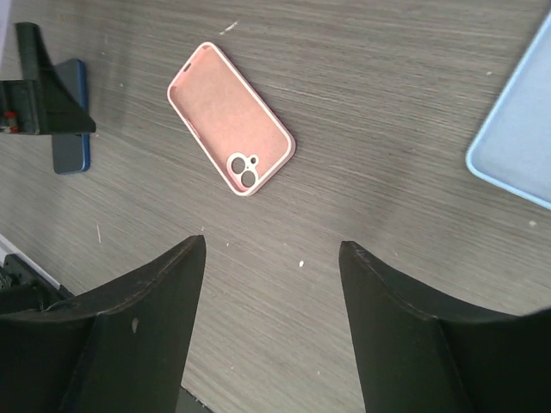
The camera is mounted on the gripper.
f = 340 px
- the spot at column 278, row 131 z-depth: 305 millimetres
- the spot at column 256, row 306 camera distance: 322 millimetres
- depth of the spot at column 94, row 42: 422 millimetres
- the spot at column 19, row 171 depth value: 507 millimetres
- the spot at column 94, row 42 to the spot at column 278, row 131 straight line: 296 millimetres
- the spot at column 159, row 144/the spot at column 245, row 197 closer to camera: the spot at column 245, row 197
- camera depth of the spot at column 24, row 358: 49 millimetres
